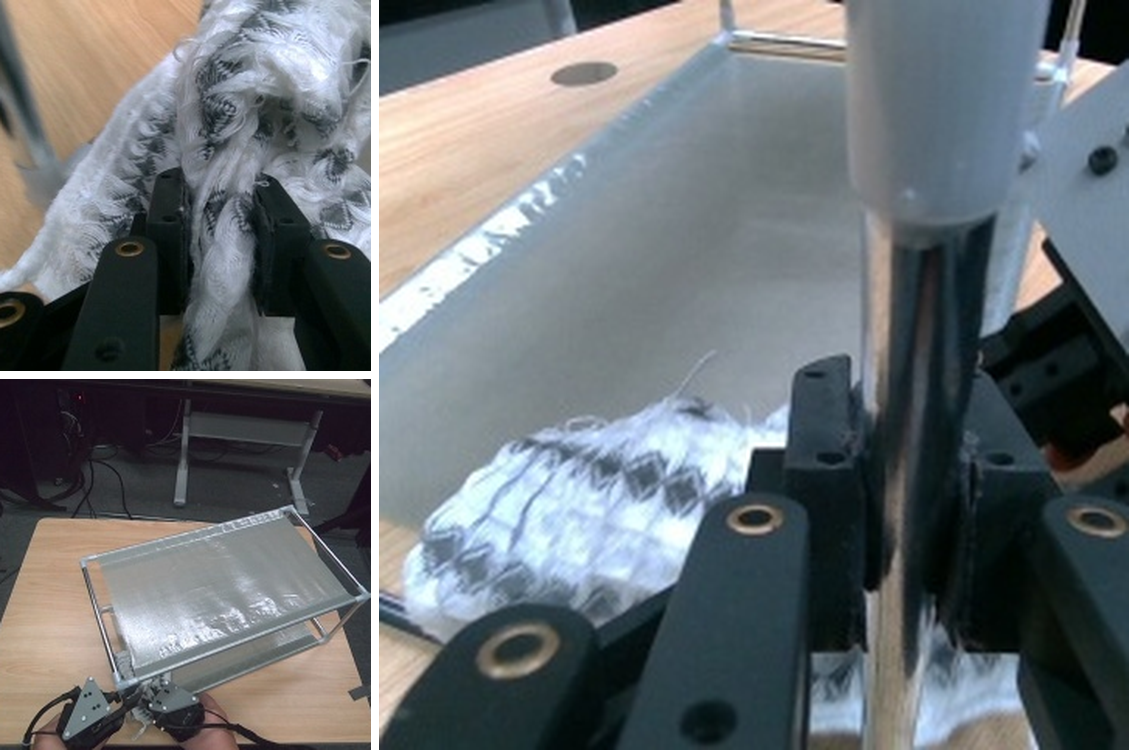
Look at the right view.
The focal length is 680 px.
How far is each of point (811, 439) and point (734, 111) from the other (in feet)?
1.377

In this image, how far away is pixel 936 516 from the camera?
3.09 inches

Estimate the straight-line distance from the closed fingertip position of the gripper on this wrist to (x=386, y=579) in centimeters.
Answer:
18.4

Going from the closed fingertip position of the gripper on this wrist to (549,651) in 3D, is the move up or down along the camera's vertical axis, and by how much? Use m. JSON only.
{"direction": "down", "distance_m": 0.017}

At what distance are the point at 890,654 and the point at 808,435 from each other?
0.105ft

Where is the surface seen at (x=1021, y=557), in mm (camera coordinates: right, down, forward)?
(32, 22, 77)

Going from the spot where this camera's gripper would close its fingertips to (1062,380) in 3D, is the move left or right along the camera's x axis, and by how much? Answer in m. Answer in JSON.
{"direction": "right", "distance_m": 0.051}

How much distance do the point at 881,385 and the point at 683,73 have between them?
500 mm

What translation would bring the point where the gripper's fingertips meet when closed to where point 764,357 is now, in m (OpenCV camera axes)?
(-0.016, -0.014, 0.167)

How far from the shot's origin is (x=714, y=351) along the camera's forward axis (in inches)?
11.19

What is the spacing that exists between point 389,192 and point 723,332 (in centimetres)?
24.7

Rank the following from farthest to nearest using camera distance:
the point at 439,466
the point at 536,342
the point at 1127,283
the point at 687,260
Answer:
the point at 687,260 → the point at 536,342 → the point at 439,466 → the point at 1127,283

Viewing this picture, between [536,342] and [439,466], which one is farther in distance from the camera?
[536,342]

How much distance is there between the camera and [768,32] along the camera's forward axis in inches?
22.21

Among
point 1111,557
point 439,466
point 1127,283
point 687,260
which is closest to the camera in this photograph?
point 1111,557

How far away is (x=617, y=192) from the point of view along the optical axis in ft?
1.280

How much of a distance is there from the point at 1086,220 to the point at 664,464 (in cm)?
10.8

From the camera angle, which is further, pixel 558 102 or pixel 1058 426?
pixel 558 102

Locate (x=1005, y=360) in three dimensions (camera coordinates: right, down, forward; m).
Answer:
(0.064, -0.004, 0.167)

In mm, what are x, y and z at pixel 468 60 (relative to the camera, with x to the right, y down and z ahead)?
(-640, -709, 1581)

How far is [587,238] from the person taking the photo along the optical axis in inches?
14.02

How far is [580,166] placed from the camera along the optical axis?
1.365 feet

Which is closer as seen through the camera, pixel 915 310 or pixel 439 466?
pixel 915 310

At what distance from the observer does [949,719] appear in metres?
0.164

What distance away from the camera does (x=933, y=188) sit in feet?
0.181

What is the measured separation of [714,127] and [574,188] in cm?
10.6

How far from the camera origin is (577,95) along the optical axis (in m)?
0.499
